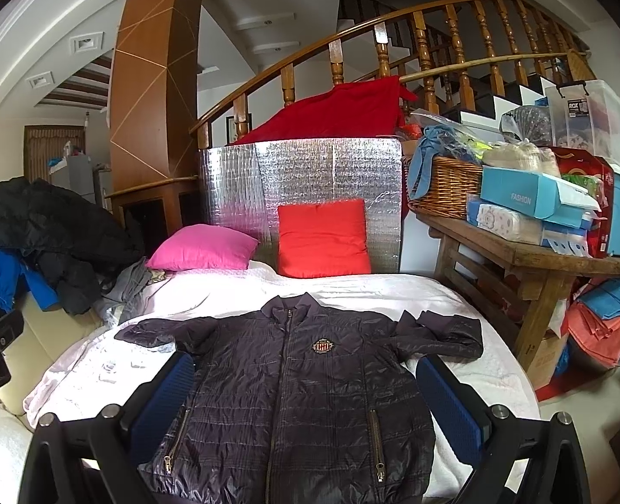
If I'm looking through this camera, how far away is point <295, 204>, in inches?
52.7
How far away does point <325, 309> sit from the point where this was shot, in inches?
30.5
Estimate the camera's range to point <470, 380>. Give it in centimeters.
46.4
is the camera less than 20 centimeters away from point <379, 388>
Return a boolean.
False
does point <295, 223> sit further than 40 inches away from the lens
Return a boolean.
True
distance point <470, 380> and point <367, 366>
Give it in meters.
0.244
